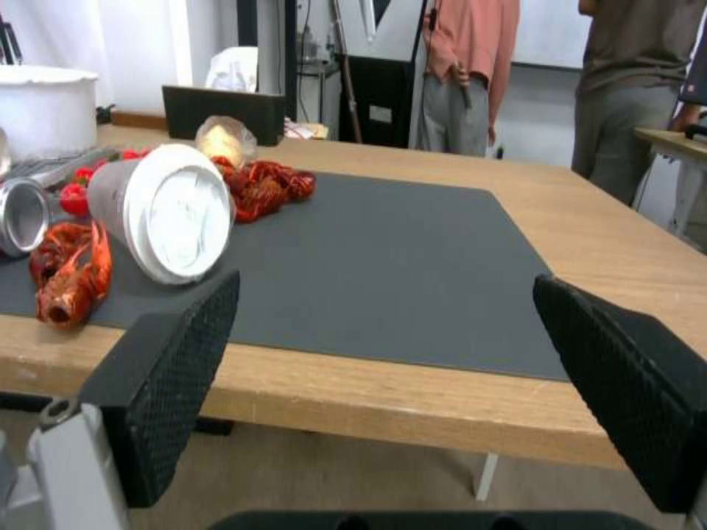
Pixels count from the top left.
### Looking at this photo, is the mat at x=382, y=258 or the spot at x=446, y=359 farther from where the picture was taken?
the mat at x=382, y=258

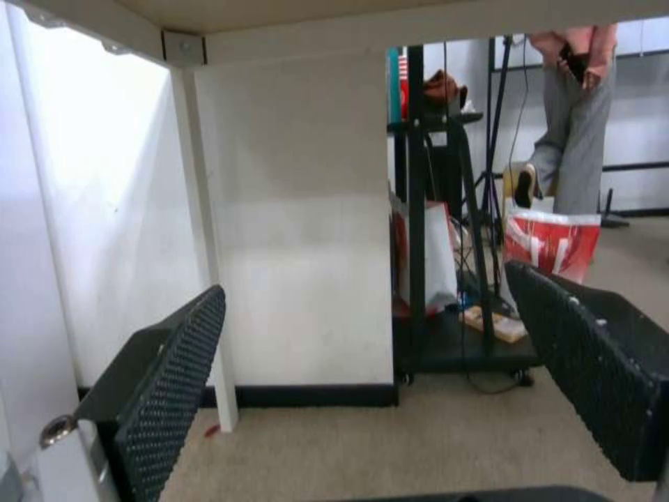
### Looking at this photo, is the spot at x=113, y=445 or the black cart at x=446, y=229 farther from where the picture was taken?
the black cart at x=446, y=229

